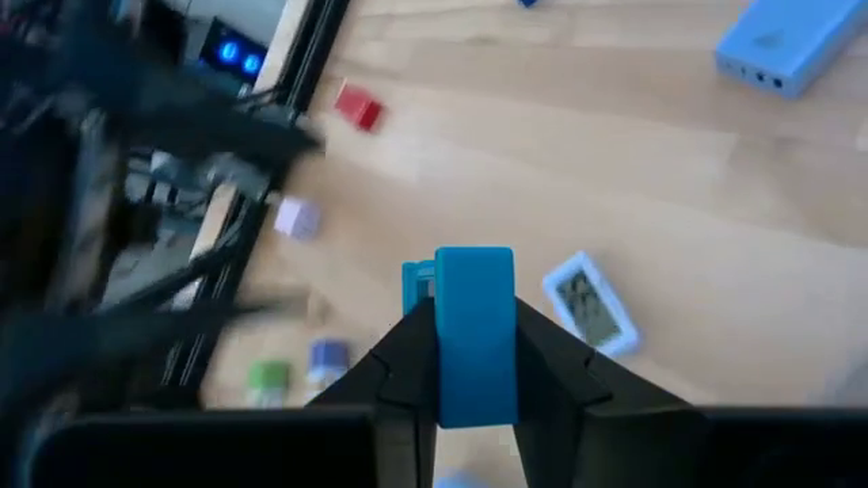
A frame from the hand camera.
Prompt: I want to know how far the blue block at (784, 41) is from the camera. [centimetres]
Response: 22.0

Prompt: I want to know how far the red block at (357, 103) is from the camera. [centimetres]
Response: 47.9

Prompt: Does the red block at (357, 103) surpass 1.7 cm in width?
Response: Yes.

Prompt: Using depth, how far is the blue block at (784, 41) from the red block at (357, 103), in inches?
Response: 14.5

